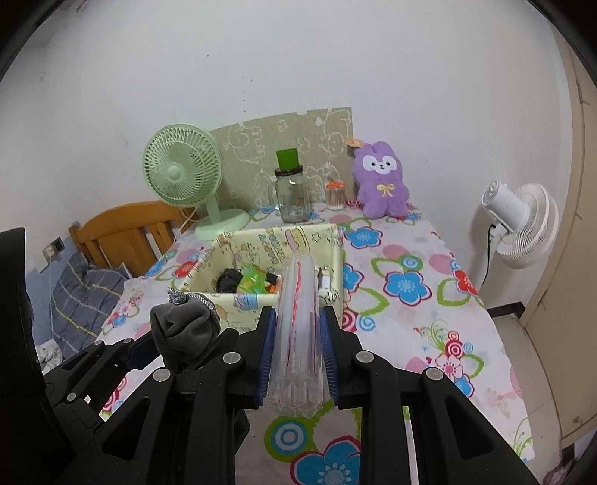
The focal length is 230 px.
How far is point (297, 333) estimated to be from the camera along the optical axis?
0.342 ft

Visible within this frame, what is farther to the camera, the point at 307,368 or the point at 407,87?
the point at 407,87

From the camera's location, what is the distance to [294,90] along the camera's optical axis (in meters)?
0.52

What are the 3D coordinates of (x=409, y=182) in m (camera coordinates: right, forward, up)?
(0.347, 0.625, 0.227)

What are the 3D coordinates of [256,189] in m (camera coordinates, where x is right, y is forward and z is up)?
(-0.128, 0.701, 0.209)

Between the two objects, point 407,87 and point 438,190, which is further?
point 438,190

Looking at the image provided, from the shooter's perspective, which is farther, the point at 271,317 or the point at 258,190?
the point at 258,190

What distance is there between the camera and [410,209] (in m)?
0.56

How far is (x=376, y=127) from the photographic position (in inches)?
21.71

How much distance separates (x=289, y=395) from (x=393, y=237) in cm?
44.3

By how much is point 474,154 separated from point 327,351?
2.638 ft

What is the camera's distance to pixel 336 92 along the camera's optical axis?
51.1cm

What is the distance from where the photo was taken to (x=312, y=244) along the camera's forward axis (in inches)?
13.94

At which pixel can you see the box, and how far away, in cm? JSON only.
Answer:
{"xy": [231, 302], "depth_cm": 23.7}

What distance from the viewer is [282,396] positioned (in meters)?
0.09

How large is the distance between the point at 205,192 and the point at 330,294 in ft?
1.40

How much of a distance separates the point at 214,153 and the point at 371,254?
0.40m

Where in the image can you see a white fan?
[519,228]

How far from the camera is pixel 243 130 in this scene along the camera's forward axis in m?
0.60
